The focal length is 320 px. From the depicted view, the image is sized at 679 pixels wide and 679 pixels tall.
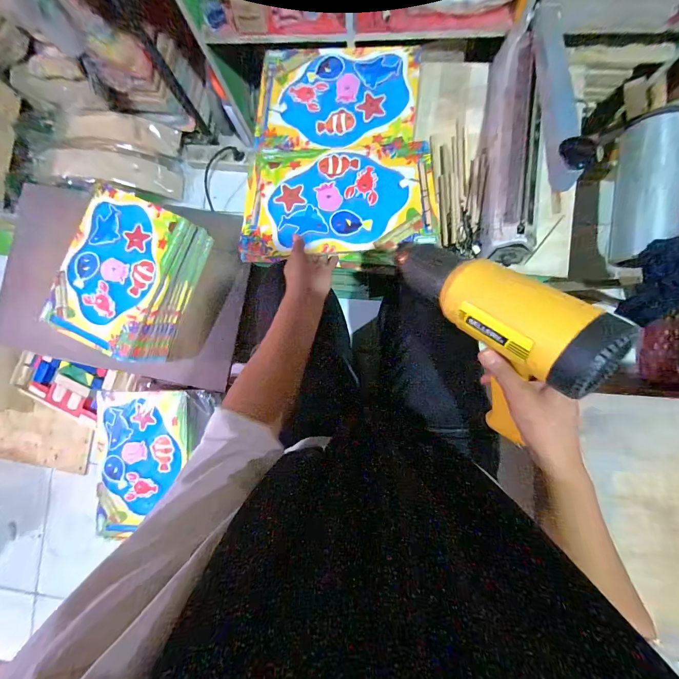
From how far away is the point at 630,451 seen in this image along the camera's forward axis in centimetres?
52.0

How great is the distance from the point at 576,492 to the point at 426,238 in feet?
1.306

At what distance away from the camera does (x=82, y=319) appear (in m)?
0.638

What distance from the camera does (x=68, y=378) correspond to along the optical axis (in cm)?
98.0

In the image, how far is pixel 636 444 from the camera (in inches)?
20.38

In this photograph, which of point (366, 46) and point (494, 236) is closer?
point (494, 236)

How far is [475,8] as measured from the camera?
55.2cm

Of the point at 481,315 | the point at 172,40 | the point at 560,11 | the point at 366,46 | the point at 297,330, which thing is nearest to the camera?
the point at 481,315

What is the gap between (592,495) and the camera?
291 millimetres

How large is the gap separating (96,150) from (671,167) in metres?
1.336

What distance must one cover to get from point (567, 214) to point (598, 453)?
42.1cm

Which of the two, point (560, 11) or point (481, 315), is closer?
point (481, 315)

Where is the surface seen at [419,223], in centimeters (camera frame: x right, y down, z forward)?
(13.8, -19.9, 54.4)

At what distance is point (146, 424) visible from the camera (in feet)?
2.273

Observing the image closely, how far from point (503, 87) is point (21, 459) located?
162.4 centimetres

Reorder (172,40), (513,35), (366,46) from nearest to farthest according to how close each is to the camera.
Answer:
(513,35) → (366,46) → (172,40)

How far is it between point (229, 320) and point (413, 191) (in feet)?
1.535

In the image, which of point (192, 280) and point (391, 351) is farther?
point (192, 280)

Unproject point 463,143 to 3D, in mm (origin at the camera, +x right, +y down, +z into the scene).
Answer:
(235, -370, 598)

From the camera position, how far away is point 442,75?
61.0 cm

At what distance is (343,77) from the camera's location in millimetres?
610

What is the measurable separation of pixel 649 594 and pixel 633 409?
279 mm

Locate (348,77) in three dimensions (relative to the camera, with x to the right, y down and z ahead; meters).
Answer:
(0.017, -0.503, 0.608)
